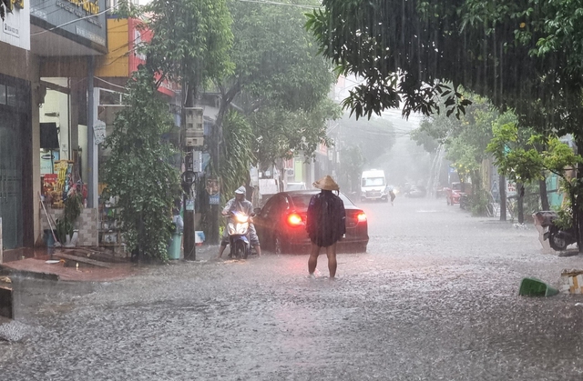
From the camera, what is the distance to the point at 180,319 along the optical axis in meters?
10.4

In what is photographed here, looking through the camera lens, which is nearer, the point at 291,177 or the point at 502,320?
the point at 502,320

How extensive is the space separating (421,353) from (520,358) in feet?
2.81

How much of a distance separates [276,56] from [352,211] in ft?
29.9

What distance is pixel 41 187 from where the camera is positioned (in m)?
19.4

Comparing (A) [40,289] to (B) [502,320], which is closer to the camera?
(B) [502,320]

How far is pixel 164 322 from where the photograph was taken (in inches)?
400

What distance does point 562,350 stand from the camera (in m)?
8.02

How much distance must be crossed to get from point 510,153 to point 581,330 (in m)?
7.79

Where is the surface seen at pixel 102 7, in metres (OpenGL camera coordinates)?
(-4.13, 4.00, -19.95)

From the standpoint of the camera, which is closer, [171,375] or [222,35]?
[171,375]

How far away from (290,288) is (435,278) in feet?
8.84

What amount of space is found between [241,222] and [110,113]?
4265mm

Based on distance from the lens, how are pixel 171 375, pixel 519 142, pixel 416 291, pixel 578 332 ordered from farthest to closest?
pixel 519 142
pixel 416 291
pixel 578 332
pixel 171 375

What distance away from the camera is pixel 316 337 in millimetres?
8930

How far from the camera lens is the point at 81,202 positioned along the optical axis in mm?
18656

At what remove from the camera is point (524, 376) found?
23.1 ft

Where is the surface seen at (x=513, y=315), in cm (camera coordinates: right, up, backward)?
(247, -139, -1017)

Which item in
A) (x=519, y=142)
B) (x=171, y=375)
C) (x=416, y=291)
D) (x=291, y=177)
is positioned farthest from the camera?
(x=291, y=177)

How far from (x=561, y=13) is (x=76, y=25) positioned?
11.4 meters

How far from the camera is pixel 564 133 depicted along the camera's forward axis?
568 inches

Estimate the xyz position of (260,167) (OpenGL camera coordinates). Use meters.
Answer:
(-1.29, 0.93, -37.34)

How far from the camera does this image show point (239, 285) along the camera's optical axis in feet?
45.6
